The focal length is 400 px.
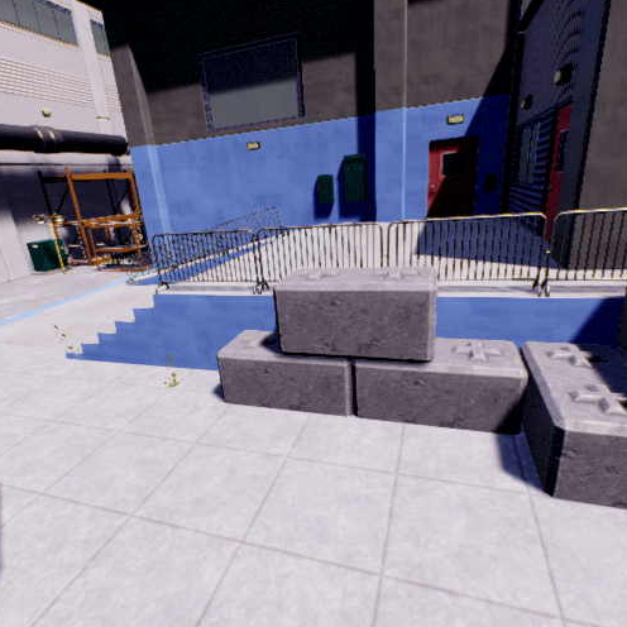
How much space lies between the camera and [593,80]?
19.0 feet

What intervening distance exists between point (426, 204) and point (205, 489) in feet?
41.8

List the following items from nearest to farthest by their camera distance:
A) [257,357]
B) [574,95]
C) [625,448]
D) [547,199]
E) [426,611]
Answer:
[426,611]
[625,448]
[257,357]
[574,95]
[547,199]

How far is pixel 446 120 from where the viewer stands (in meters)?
13.5

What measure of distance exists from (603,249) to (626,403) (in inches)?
128

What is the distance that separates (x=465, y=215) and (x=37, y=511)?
14.2 meters

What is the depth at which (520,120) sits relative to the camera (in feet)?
40.3

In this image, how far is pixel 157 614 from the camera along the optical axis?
2.93 metres

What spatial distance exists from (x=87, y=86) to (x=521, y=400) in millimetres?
27034

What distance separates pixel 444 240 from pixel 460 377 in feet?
19.3

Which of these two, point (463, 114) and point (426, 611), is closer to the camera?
point (426, 611)

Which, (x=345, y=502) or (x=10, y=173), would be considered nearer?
(x=345, y=502)

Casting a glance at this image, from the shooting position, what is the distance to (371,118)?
14.4 metres

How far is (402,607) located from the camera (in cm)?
295

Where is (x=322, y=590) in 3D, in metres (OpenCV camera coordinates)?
(0.07, 2.20, 3.09)

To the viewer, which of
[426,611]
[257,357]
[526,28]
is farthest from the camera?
[526,28]

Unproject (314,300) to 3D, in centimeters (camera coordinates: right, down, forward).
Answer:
(-1, -15, 506)

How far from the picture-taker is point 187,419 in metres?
5.60

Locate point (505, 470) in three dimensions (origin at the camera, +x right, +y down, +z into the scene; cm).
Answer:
(200, 167, 432)

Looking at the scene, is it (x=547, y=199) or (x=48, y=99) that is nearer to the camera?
(x=547, y=199)

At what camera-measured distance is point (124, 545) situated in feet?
11.7

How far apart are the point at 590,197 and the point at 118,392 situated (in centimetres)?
779

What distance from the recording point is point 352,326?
5.03 metres
